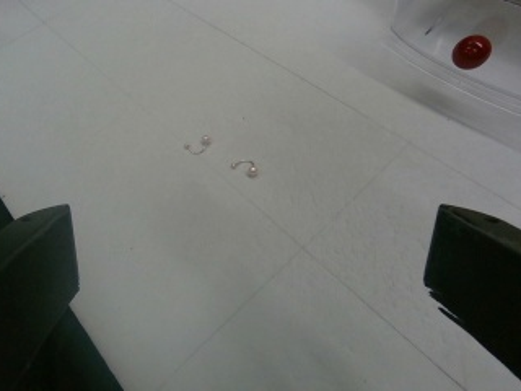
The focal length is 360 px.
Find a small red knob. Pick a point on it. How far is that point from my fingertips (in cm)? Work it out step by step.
Where the fingertips would meet: pixel (245, 215), depth ≈ 11.2 cm
Small red knob: pixel (471, 51), depth ≈ 18.6 cm
Ahead = object depth - fingertip depth = 18.6 - 11.2 = 7.4 cm
Right of the fingertips ≈ 12.6 cm
Down from the fingertips ≈ -8.3 cm
Straight-line distance = sqrt(ahead^2 + right^2 + down^2) = sqrt(7.4^2 + 12.6^2 + (-8.3)^2) = 16.8 cm
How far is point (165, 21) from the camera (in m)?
0.29
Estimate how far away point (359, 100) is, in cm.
22.6
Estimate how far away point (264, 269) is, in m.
0.18
